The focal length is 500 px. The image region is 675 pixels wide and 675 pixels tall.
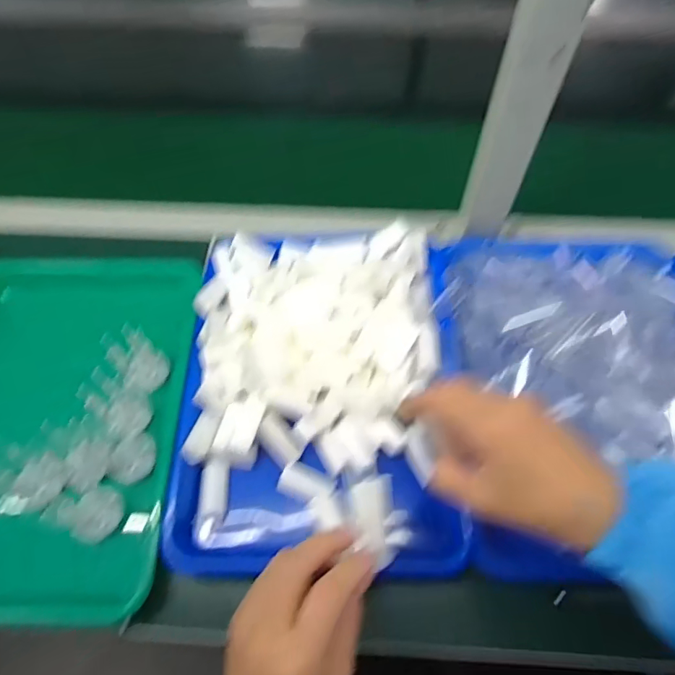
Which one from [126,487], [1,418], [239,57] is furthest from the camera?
[239,57]

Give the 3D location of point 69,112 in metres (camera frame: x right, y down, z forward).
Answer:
(-0.474, -0.398, 0.878)

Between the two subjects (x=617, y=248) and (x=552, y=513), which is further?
(x=617, y=248)

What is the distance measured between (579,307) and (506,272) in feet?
0.245

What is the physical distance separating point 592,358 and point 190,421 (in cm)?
36.4

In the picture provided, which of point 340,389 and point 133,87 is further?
point 133,87

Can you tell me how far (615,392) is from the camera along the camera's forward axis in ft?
1.418

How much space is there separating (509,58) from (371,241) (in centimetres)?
20.1

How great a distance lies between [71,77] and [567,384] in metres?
0.938

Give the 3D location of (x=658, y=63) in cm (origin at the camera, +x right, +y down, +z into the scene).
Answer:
(106.6, -90.7, 164.9)

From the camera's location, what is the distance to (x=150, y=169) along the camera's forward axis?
3.358ft

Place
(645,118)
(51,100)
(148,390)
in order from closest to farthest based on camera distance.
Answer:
1. (148,390)
2. (51,100)
3. (645,118)

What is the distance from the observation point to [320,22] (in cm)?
111.1

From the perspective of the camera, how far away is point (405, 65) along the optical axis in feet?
3.937

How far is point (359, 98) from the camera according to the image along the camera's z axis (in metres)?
1.224

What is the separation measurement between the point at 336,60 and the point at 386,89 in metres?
0.146

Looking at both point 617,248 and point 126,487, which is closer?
point 126,487

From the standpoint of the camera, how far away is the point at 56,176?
2.890 ft

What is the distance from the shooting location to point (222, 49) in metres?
1.040

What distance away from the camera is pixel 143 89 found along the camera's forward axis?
96.8cm

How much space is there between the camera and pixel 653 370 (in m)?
0.430

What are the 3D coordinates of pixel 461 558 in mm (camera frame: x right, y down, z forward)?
(96, 171, 385)

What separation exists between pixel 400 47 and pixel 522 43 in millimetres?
900
